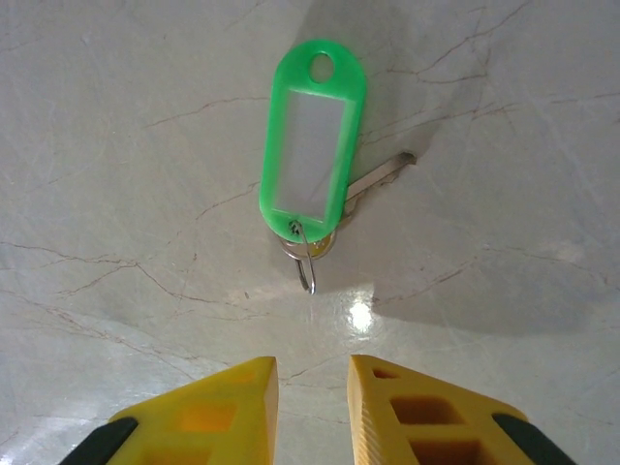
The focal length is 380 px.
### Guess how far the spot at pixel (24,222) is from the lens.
The camera sees the spot at pixel (24,222) at a depth of 13.6 centimetres.

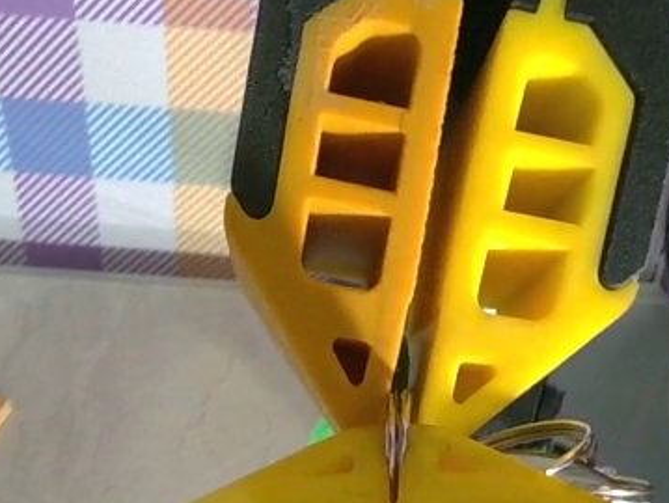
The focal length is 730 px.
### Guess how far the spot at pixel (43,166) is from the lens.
The camera sees the spot at pixel (43,166) at a depth of 82.0 centimetres.

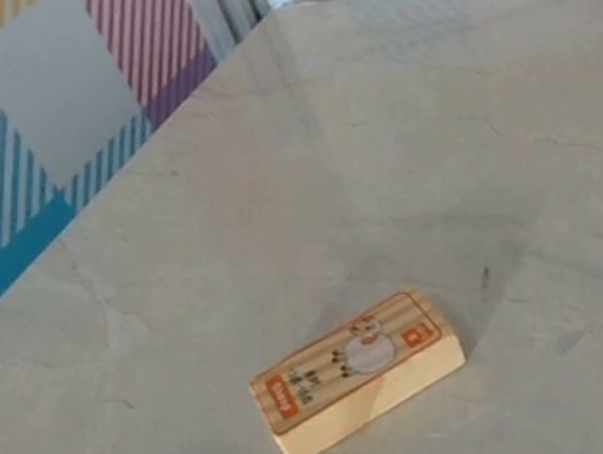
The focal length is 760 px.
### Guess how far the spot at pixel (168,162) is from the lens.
The camera sees the spot at pixel (168,162) at a depth of 40.5 centimetres.

